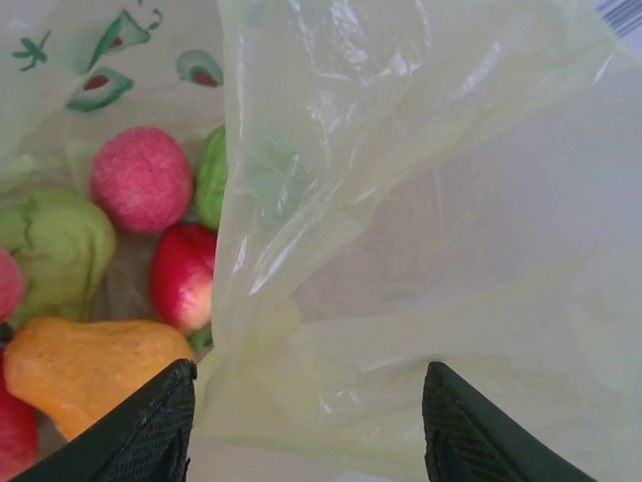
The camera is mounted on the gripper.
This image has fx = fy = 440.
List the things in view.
Pale translucent plastic, colorful toy-like fruits and vegetables, printed green and red designs, two dark gripper fingers
Depth of point (x=304, y=405) from the viewer? (in inches)
10.1
Find the real distance, not the image one, between the fruits at pixel (x=140, y=179) and point (x=283, y=454). (in inches)
7.4
depth from camera for the fruits at pixel (x=140, y=179)
(in inches)
9.0
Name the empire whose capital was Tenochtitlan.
Tenochtitlan was the capital of the Aztec Empire.
In terms of depth, which comes first from the camera: point (x=483, y=197) or point (x=283, y=454)?
point (x=283, y=454)
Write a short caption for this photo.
A gripper hovers over a thin, pale plastic bag beside a group of colorful toy-like fruits and vegetables.
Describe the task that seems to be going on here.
The gripper seems to be handling a thin plastic bag or picking out the toy-like produce beside it.
